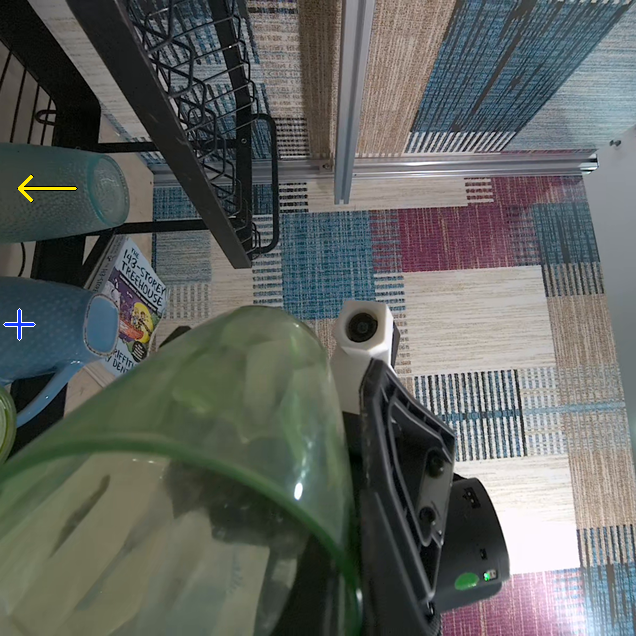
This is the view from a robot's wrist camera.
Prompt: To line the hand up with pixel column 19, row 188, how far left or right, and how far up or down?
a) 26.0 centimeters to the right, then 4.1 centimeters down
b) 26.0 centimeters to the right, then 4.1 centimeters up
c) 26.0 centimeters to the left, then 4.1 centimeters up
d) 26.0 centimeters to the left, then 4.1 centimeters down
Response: c

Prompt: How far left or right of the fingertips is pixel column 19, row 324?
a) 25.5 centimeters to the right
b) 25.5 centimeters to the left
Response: b

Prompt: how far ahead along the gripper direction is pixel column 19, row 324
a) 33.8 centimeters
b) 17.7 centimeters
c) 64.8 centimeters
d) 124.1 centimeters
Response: b

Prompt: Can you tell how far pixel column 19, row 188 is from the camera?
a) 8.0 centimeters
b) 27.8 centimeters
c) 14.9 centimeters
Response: b

